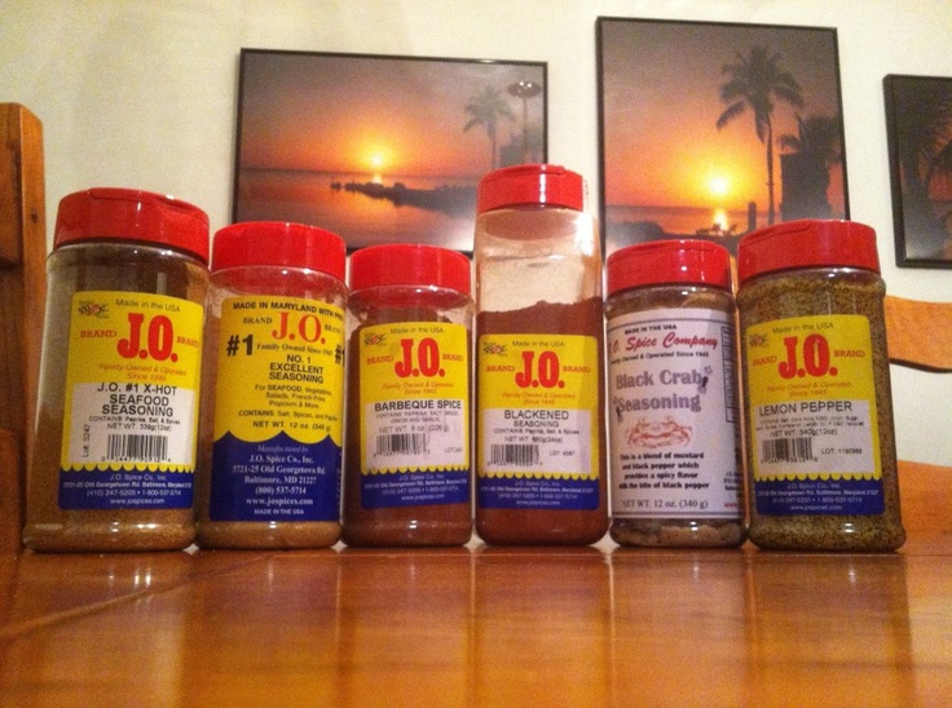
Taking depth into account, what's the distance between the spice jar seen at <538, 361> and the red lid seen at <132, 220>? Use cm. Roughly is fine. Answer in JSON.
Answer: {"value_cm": 19}
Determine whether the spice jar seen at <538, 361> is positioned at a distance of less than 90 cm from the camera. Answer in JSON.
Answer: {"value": true}
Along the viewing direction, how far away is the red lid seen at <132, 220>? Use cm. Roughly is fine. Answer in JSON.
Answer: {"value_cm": 50}
